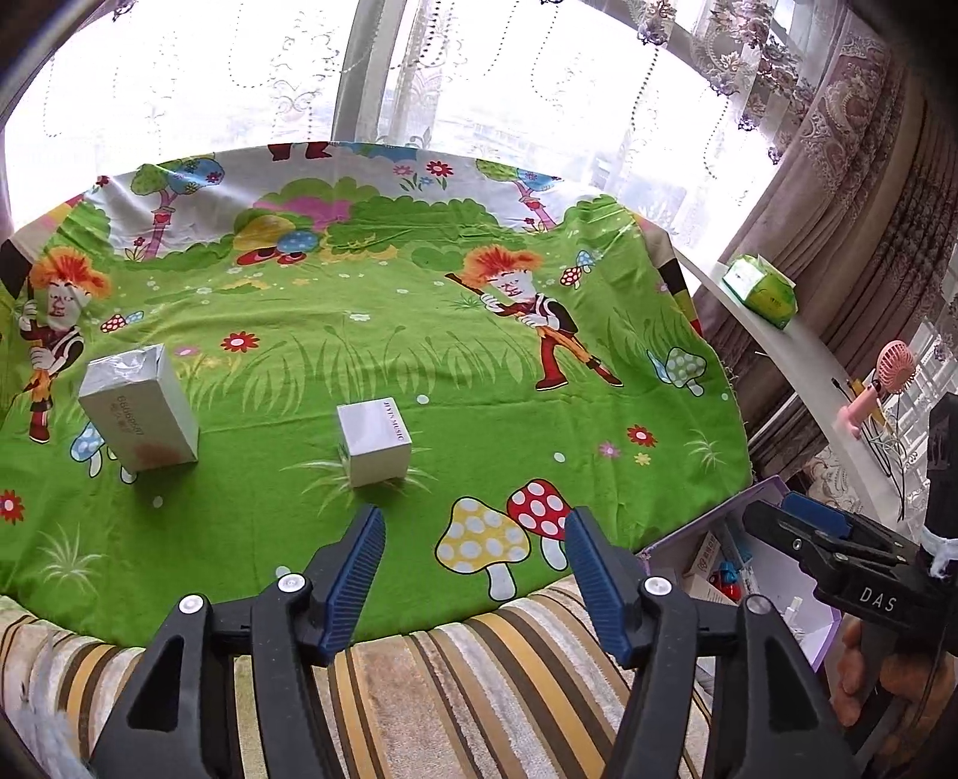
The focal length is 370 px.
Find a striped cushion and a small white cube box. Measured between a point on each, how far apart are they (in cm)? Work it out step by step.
Striped cushion: at (467, 690), depth ≈ 13.0 cm
Small white cube box: at (375, 442), depth ≈ 22.2 cm
Difference across the image ≈ 11.9 cm
Depth difference = 22.2 - 13.0 = 9.2 cm
Total distance = sqrt(difference across the image^2 + depth difference^2) = sqrt(11.9^2 + 9.2^2) = 15.0 cm
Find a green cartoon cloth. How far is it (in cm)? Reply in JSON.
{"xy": [420, 372], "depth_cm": 32.6}
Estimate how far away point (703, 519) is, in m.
0.291
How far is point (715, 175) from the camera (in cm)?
51.3
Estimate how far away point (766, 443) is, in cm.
70.5
